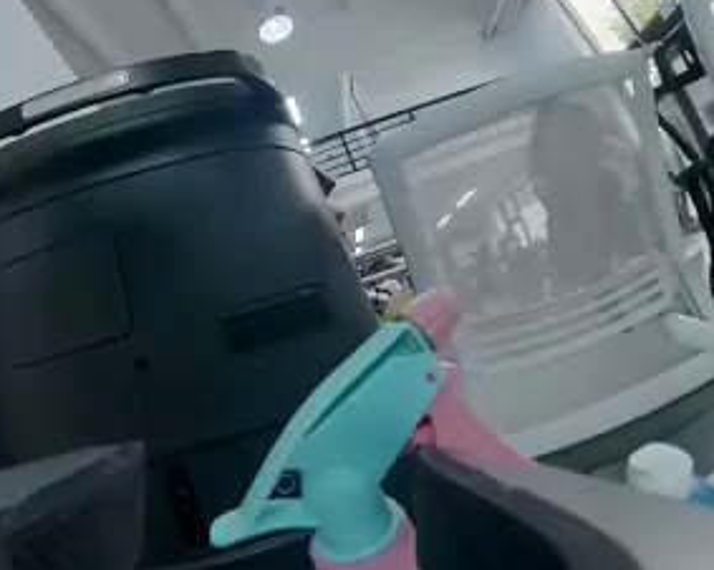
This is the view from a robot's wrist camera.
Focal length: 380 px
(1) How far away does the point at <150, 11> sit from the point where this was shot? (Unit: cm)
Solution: I'd estimate 404.7 cm.
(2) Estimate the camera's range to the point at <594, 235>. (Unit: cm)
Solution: That's 52.5 cm.
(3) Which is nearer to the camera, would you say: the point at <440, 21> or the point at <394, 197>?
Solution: The point at <394, 197> is closer to the camera.
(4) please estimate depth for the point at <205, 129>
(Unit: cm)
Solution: Maybe 40.3 cm.
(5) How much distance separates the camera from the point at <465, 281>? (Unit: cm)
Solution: Looks like 54.4 cm.
